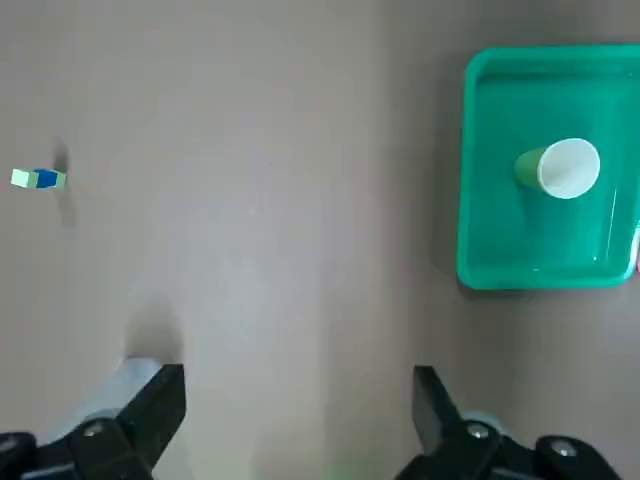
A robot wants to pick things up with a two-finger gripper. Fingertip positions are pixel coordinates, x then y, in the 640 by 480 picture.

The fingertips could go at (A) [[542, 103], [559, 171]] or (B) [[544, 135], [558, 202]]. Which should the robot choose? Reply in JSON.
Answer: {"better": "B", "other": "finger_hits_object"}

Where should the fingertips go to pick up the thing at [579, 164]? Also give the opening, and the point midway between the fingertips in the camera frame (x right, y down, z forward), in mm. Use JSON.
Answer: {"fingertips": [[550, 204], [559, 132]], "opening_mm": 88, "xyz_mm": [291, -96, 481]}

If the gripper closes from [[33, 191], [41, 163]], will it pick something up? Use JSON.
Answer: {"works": true}

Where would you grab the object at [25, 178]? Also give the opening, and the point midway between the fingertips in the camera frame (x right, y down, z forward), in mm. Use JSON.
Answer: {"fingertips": [[34, 161], [40, 195]], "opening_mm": 47, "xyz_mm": [-399, -94, 540]}

